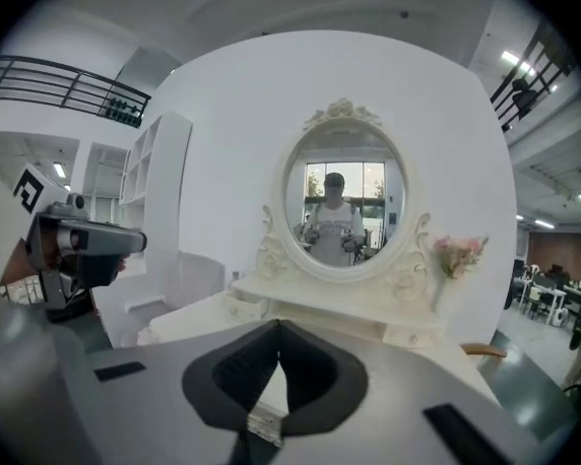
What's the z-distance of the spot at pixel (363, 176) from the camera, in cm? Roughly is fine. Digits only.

55

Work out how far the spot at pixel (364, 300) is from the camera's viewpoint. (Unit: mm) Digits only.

487

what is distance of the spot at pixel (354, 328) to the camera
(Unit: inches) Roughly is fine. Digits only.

18

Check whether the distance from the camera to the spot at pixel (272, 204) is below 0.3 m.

no

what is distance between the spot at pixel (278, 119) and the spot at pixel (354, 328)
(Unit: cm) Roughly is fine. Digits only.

95

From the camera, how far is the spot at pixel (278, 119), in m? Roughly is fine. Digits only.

0.66

